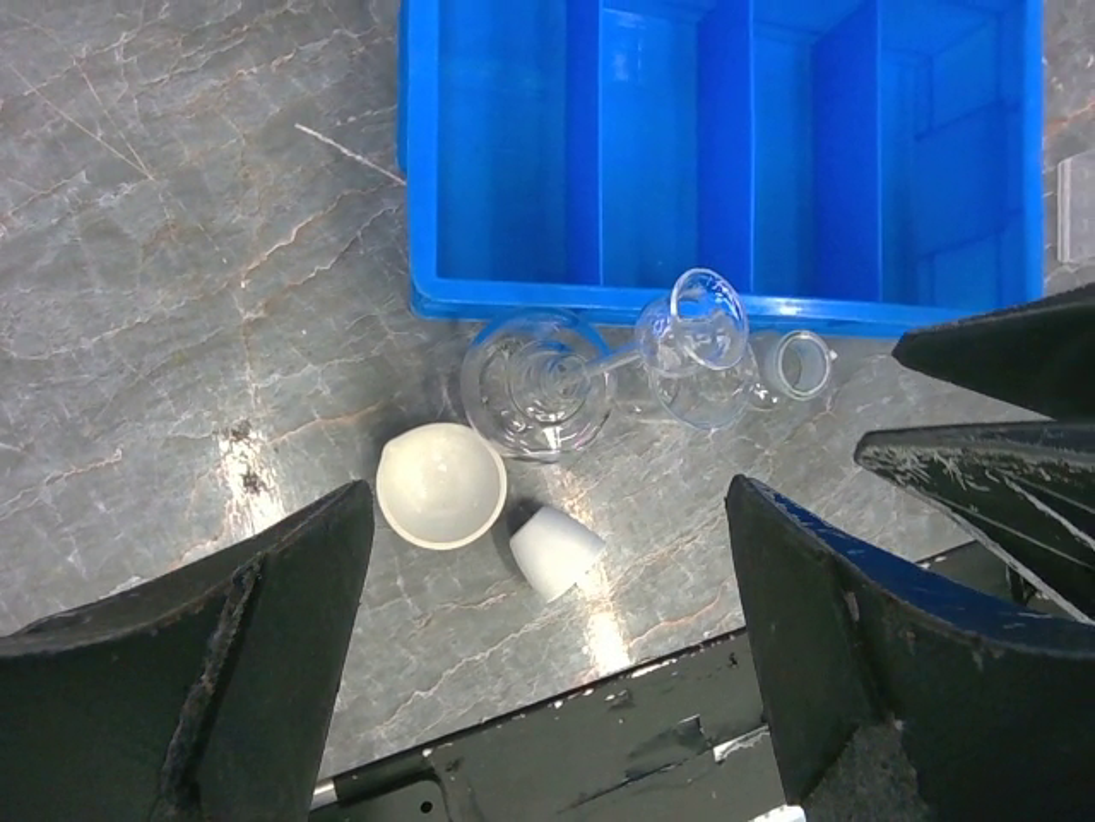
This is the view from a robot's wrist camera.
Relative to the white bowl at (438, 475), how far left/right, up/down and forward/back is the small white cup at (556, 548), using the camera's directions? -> right: 0.061m, down: 0.037m, back: 0.003m
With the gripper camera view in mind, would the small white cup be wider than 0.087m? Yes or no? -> no
